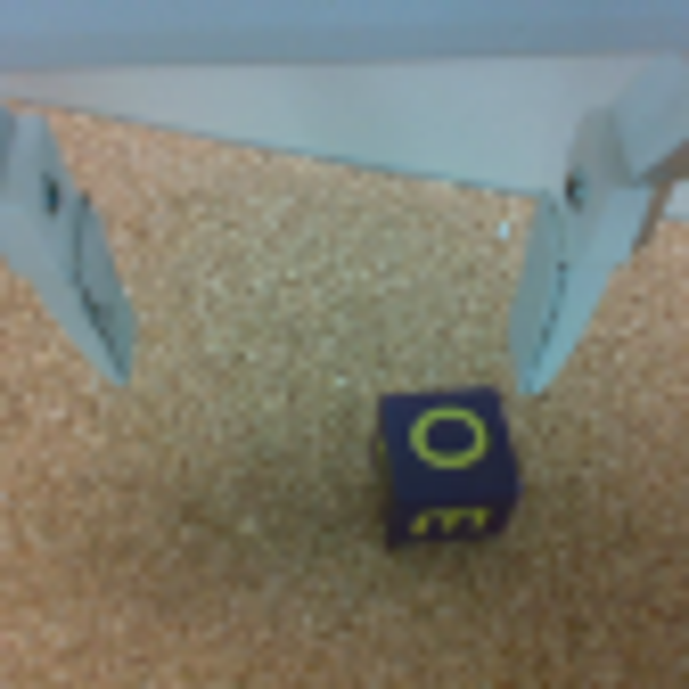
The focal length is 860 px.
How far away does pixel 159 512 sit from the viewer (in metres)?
0.264

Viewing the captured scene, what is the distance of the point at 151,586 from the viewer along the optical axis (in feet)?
0.825

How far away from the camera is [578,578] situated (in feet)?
0.850

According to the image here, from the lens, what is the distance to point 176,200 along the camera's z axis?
0.339 metres

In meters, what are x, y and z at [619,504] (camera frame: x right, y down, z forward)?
(0.084, 0.050, 0.274)

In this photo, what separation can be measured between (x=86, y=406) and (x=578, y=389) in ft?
0.544

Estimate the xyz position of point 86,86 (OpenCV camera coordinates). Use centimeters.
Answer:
(-11.4, -11.1, 37.2)

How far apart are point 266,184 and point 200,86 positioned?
62 mm

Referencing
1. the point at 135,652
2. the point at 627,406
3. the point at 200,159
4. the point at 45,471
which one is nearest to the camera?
the point at 135,652

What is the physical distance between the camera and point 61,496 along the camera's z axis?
0.876 ft

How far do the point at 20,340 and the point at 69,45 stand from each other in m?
0.148

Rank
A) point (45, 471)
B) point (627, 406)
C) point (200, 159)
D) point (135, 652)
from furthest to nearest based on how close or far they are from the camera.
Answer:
point (200, 159)
point (627, 406)
point (45, 471)
point (135, 652)

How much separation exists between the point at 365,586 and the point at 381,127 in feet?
0.651

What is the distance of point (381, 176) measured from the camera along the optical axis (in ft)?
1.155

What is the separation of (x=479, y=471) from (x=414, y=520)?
0.024 m

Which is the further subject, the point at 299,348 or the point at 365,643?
the point at 299,348

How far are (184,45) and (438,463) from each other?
0.754 feet

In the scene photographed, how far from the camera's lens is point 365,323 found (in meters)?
0.309

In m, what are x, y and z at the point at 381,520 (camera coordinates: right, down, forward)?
(0.009, 0.054, 0.264)

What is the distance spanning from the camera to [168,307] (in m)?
0.309

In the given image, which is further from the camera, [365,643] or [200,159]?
[200,159]

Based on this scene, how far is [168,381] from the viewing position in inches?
11.48
